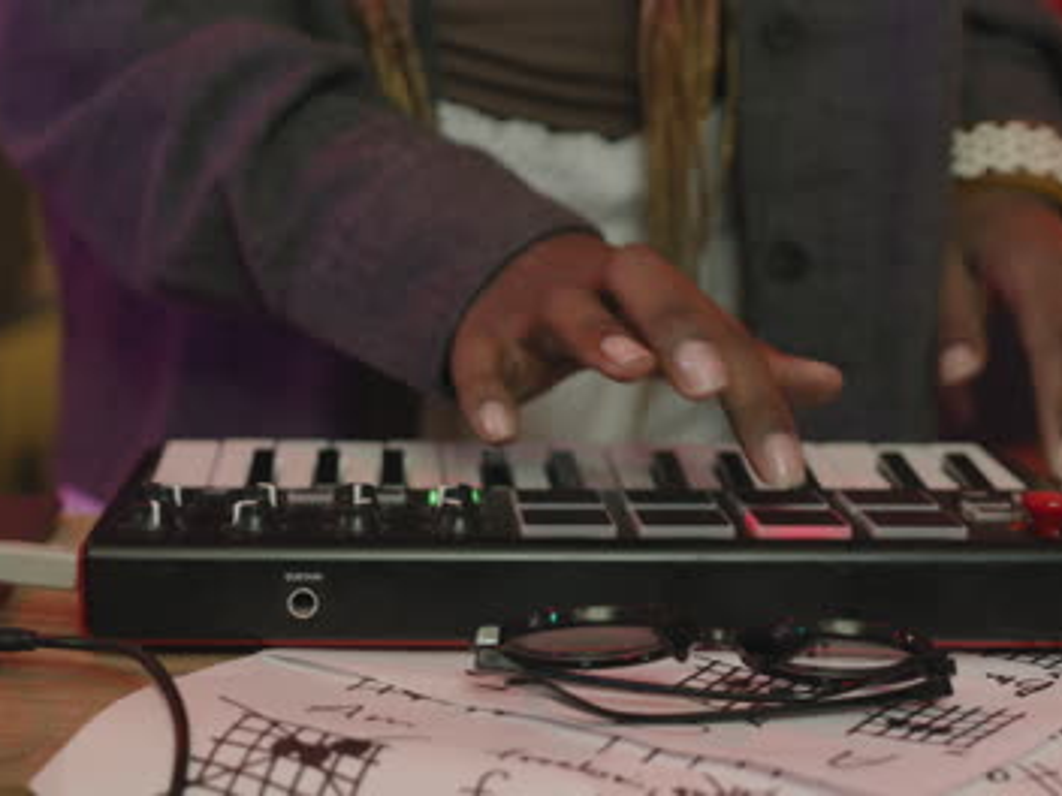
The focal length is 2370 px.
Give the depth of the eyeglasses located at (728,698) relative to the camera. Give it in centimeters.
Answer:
67.6 cm
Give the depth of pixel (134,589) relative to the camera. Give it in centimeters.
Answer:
72.4 cm
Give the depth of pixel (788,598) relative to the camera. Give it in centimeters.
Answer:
72.1 cm
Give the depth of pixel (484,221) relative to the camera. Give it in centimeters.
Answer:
82.2 cm
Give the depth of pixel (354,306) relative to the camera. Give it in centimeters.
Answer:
87.4 cm
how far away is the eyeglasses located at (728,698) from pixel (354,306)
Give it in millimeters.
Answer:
256 mm
